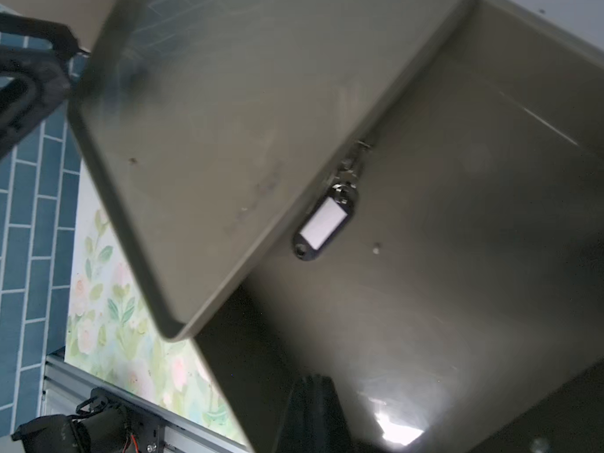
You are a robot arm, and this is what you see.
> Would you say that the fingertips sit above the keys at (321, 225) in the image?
No.
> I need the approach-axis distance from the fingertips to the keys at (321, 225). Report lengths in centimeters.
9.5 cm.
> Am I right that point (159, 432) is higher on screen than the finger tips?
No.
